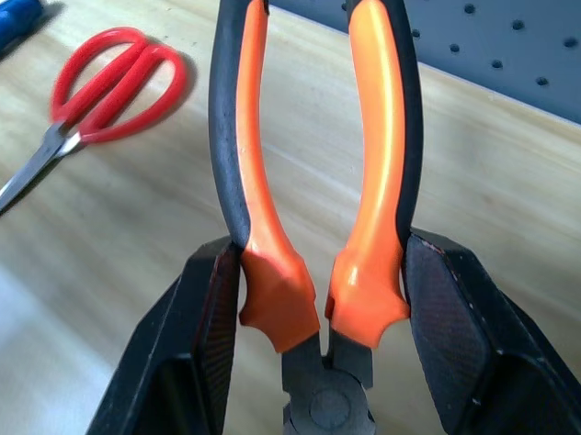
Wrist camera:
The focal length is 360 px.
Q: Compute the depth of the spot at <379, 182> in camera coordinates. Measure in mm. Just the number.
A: 88
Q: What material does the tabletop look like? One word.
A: Wood
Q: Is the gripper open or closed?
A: Partly open, around the pliers' handles
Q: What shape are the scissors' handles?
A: They are rounded, elongated loops.
